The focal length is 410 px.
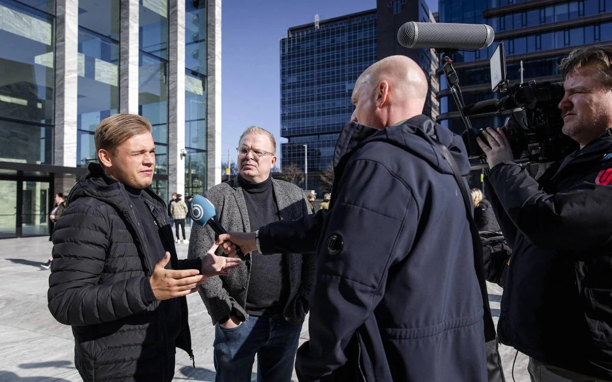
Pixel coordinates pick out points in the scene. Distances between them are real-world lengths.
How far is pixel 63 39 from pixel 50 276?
17.5 metres

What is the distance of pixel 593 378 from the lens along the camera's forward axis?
167cm

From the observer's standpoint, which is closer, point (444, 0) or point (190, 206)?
point (190, 206)

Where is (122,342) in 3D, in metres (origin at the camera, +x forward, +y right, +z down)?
(1.90, -0.85, 0.70)

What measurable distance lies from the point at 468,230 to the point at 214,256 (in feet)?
3.91

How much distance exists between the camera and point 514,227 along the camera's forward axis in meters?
2.13

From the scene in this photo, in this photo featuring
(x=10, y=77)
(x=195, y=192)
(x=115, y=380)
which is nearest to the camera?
(x=115, y=380)

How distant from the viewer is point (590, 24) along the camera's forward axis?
4278 cm

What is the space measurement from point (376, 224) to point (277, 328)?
1658mm

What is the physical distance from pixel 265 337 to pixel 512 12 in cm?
5361

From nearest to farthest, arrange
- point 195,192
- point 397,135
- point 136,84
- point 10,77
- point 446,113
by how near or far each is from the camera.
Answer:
point 397,135 → point 10,77 → point 136,84 → point 195,192 → point 446,113

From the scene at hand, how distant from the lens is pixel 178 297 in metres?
2.32

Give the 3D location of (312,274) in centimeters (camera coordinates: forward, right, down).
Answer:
(284, 4, 58)

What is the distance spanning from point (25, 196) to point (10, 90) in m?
4.33

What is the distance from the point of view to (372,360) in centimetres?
129

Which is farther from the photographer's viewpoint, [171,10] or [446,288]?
[171,10]

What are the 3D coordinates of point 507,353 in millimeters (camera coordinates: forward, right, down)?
(4137, 2028, 1638)

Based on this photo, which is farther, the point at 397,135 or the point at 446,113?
the point at 446,113

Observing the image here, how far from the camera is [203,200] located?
2148 millimetres

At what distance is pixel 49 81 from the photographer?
1612 centimetres

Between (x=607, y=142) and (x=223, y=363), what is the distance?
7.59 feet

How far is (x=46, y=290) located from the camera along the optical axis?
7000 millimetres

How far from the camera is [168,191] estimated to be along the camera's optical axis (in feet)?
66.4
